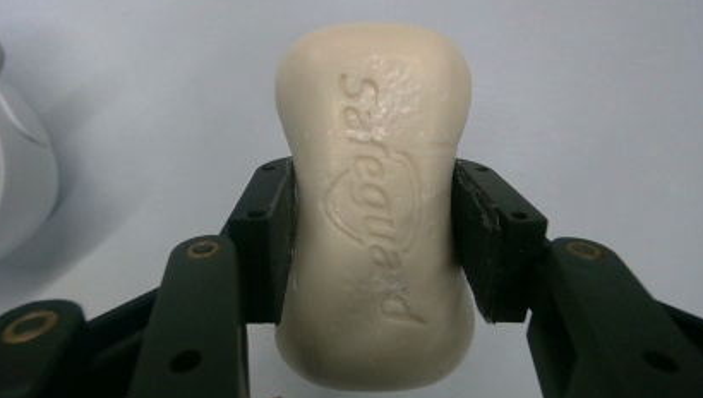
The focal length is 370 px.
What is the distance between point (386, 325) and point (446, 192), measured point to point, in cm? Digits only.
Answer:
3.7
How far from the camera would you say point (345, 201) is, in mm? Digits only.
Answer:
93
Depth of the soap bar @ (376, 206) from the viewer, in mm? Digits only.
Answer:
92
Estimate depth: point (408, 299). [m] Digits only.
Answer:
0.093
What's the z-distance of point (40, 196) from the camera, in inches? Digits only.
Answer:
6.1
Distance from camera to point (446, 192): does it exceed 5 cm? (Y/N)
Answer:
Y
